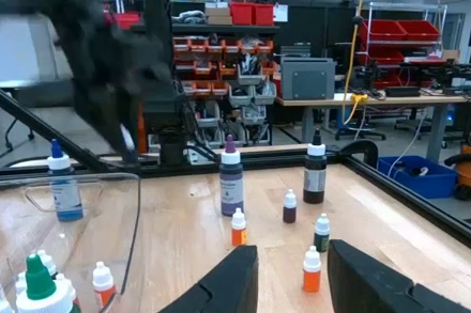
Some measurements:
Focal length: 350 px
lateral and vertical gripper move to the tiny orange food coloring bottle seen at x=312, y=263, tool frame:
Right 4.2 centimetres, then down 13.4 centimetres
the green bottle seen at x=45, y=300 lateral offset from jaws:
Left 13.4 centimetres
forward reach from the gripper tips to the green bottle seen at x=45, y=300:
6.8 centimetres
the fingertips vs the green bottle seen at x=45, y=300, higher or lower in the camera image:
Higher
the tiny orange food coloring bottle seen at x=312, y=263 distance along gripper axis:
20.9 centimetres
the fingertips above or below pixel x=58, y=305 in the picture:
Above
